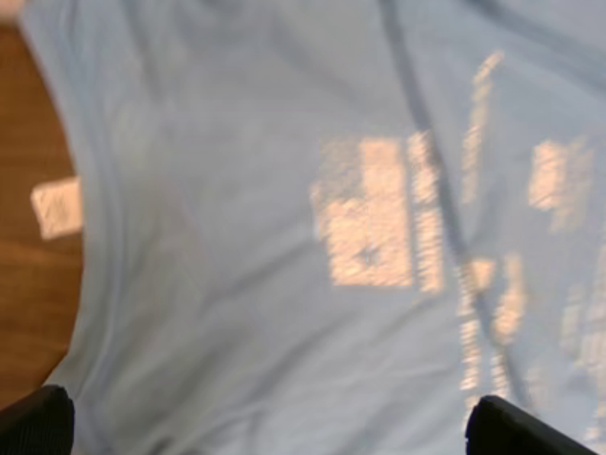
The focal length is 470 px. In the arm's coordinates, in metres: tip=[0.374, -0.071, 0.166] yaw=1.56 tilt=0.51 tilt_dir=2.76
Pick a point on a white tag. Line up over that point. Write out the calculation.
White tag: at (58, 194)
Where the gripper would land: (210, 310)
Gap right in the image ≈ -0.082 m
Gap up in the image ≈ 0.063 m
Image right, in the arm's axes = (cos(yaw), sin(yaw)) = (cos(1.56), sin(1.56)) = (0.011, 1.000)
Image up, in the arm's axes = (-sin(yaw), cos(yaw)) = (-1.000, 0.011)
Move = gap right × image right + gap up × image up = -0.082 × (0.011, 1.000) + 0.063 × (-1.000, 0.011) = (-0.064, -0.081) m
New position = tip + move = (0.374, -0.071) + (-0.064, -0.081) = (0.310, -0.152) m
Length of the move = √((-0.064)² + (-0.081)²) = 0.103 m
Lined up already (within 0.02 m)? 0.103 ≥ 0.02, so no
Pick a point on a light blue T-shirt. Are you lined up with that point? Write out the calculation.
Light blue T-shirt: at (406, 170)
Where the gripper would land: (210, 310)
Gap right in the image ≈ 0.117 m
Gap up in the image ≈ 0.084 m
Image right, in the arm's axes = (cos(yaw), sin(yaw)) = (cos(1.56), sin(1.56)) = (0.011, 1.000)
Image up, in the arm's axes = (-sin(yaw), cos(yaw)) = (-1.000, 0.011)
Move = gap right × image right + gap up × image up = 0.117 × (0.011, 1.000) + 0.084 × (-1.000, 0.011) = (-0.083, 0.118) m
New position = tip + move = (0.374, -0.071) + (-0.083, 0.118) = (0.291, 0.047) m
Length of the move = √((-0.083)² + 0.118²) = 0.144 m
Lined up (within 0.02 m)? 0.144 ≥ 0.02, so no
